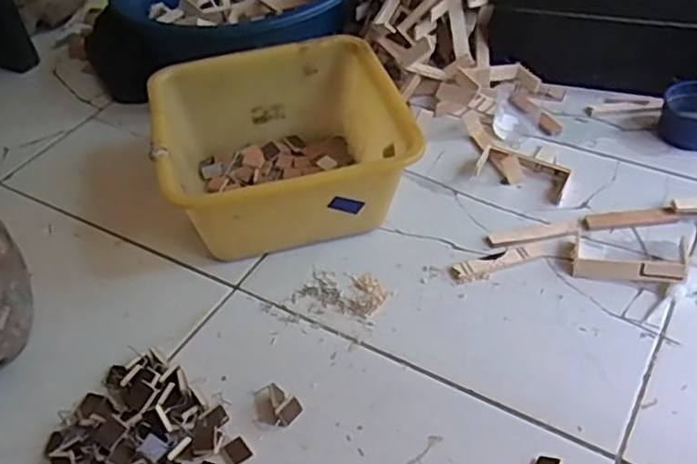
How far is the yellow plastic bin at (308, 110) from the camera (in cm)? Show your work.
Edges: (156, 178), (418, 124)
Physical size ≈ 30.9 cm
Apparent size = √((418 − 156)² + (178 − 124)²) = 268 px
Focal length ≈ 660 px
Depth = focal length × physical size / apparent size = 660 × 30.9 / 268 = 76.1 cm
